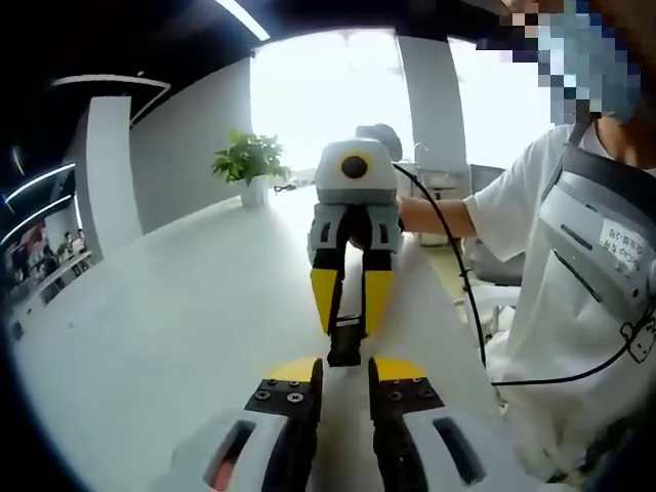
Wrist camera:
Q1. From the camera's viewpoint, is the point at (257, 134) closer in than the point at (413, 336)?
A1. No.

Q2. depth from camera for the point at (513, 278)
(Unit: inches) Reply in plain English.
A2. It's about 32.0 inches away.

Q3. Is the point at (467, 368) set back farther from the camera than the point at (507, 288)?
A3. No.

